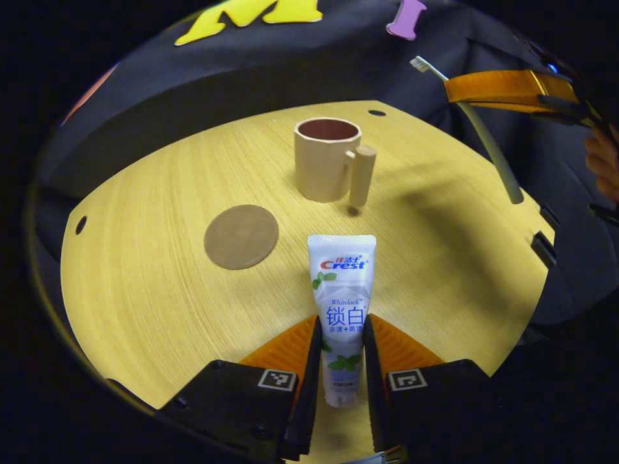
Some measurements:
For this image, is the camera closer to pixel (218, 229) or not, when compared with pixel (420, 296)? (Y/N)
N.
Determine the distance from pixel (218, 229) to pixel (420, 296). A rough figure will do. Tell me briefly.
Between pixel (218, 229) and pixel (420, 296), the distance is 0.28 m.
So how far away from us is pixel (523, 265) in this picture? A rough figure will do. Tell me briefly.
The z-distance from the camera to pixel (523, 265) is 0.21 m.
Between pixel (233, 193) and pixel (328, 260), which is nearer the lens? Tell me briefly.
Of pixel (328, 260) and pixel (233, 193), nearest the camera position is pixel (328, 260).
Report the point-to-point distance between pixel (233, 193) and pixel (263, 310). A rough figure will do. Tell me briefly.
Between pixel (233, 193) and pixel (263, 310), the distance is 0.21 m.
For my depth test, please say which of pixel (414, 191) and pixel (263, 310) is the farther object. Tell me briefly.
When pixel (414, 191) and pixel (263, 310) are compared by camera distance, the farther is pixel (414, 191).
